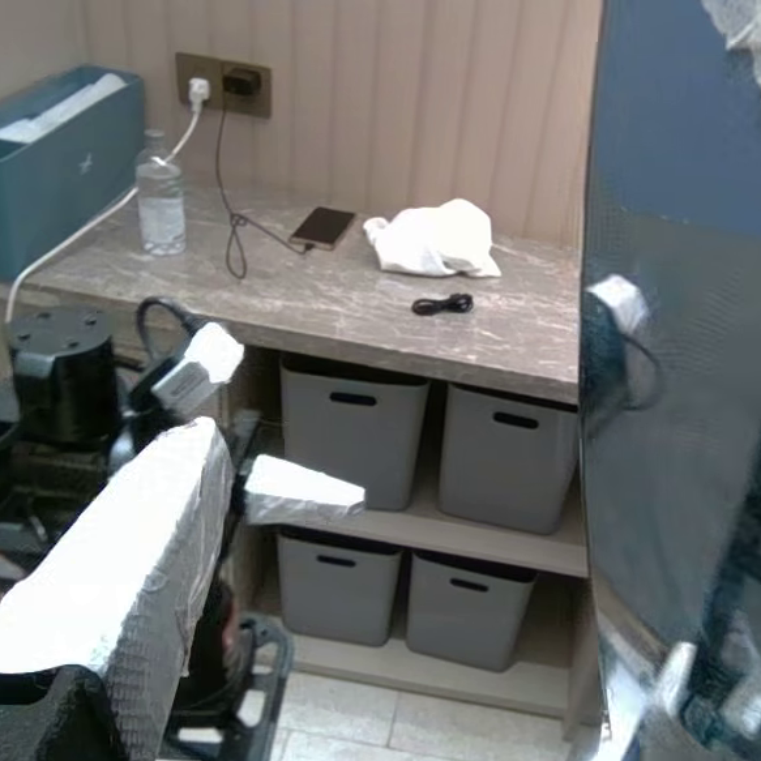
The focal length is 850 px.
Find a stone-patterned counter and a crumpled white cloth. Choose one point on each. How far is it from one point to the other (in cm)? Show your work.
Stone-patterned counter: at (367, 312), depth ≈ 132.2 cm
Crumpled white cloth: at (435, 242), depth ≈ 145.1 cm
Offset in the image plane ≈ 17.5 cm
Depth offset = 145.1 - 132.2 = 12.9 cm
Total distance = sqrt(offset in the image plane^2 + depth offset^2) = sqrt(17.5^2 + 12.9^2) = 21.7 cm
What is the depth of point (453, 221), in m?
1.50
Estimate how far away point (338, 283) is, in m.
1.38
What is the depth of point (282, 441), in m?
1.48
